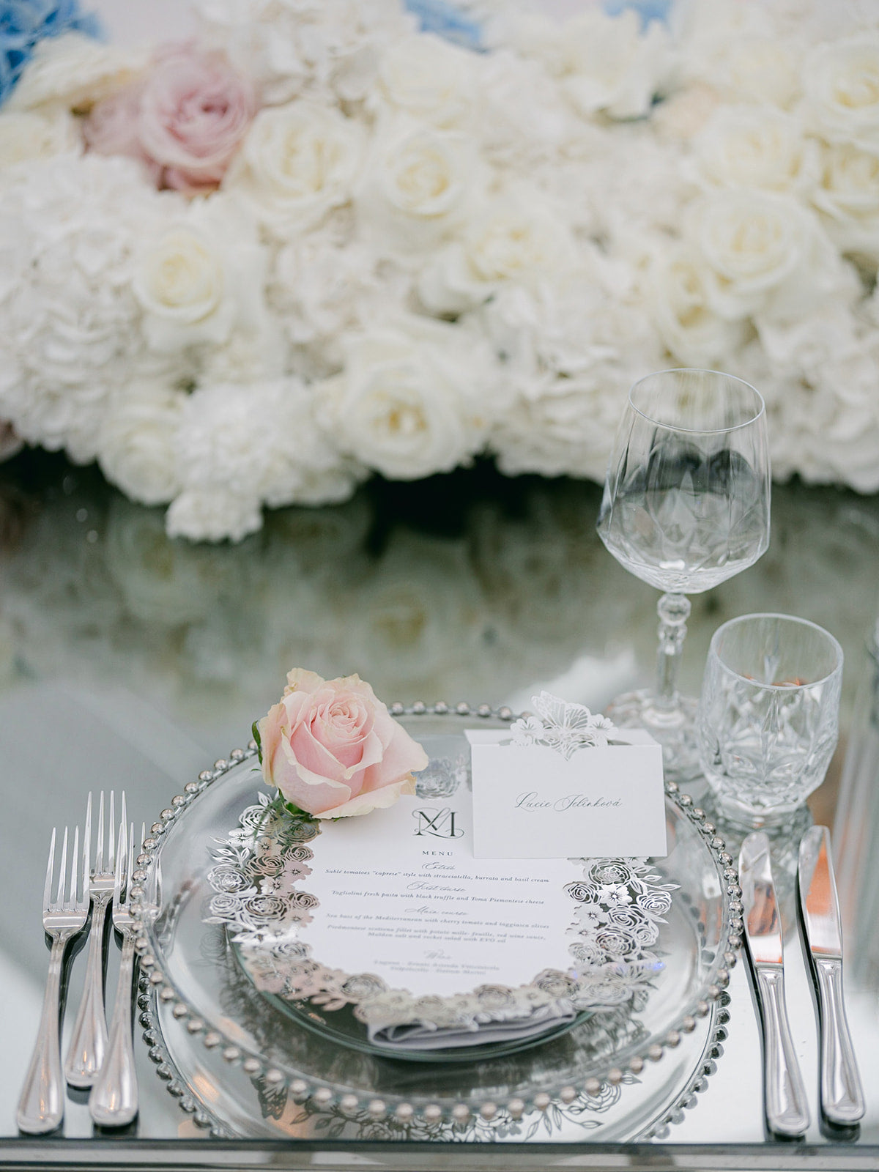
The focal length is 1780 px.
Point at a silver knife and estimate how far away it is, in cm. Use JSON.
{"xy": [771, 990], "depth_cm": 93.2}
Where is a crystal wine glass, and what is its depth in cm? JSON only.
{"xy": [683, 521], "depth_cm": 108.4}
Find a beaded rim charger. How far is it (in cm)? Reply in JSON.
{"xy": [428, 1110], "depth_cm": 83.5}
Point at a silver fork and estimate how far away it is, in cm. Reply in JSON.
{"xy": [48, 1039], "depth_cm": 89.2}
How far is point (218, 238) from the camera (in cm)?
125.9
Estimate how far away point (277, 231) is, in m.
1.296
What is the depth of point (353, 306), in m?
1.315
